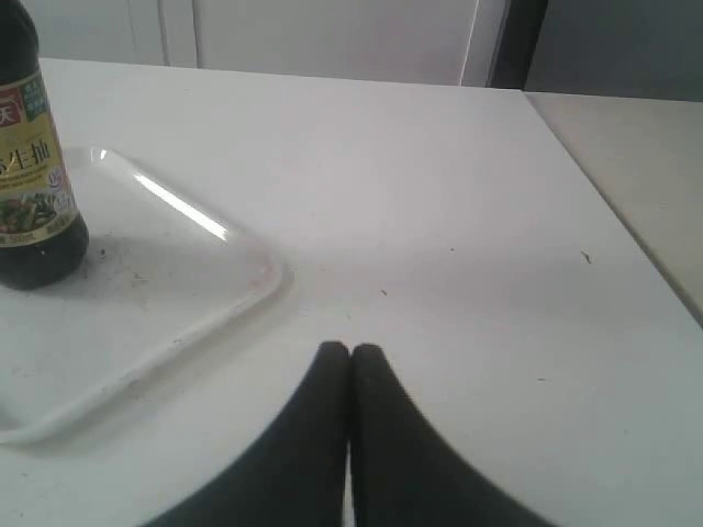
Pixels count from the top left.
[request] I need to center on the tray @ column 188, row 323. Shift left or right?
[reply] Left
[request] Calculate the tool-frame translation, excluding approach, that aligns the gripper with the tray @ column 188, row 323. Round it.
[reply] Left by 4 in / down by 4 in
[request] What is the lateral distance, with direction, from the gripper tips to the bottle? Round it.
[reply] Left by 7 in
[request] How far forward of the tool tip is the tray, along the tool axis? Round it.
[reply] About 8 in
